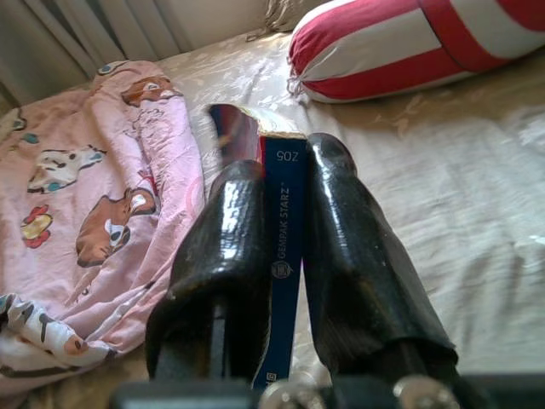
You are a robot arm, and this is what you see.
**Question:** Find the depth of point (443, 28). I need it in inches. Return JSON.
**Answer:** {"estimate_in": 24}

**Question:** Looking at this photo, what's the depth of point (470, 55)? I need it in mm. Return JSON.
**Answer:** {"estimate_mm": 632}

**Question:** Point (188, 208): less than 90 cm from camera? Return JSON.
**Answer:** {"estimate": true}

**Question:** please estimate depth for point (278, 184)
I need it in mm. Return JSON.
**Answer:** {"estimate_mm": 82}

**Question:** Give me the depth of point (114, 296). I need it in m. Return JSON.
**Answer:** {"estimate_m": 0.47}

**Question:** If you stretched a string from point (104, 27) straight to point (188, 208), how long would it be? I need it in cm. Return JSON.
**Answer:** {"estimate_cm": 104}

